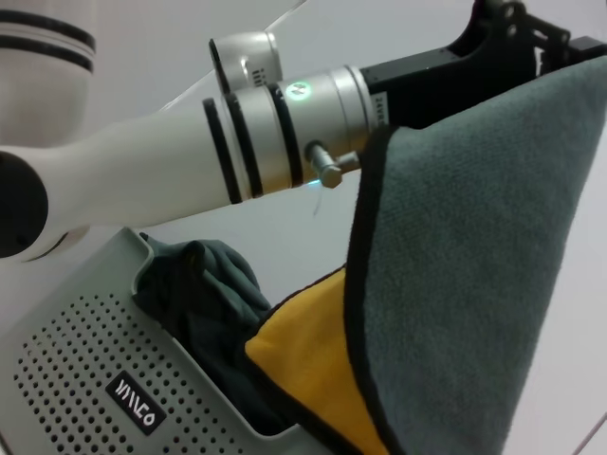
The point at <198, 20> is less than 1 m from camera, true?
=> Yep.
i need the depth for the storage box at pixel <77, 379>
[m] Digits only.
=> 0.468
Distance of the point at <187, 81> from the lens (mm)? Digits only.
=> 667
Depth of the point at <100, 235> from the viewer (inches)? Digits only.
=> 26.1
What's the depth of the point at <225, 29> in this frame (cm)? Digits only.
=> 67.4
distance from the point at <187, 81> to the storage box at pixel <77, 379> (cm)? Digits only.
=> 35.8
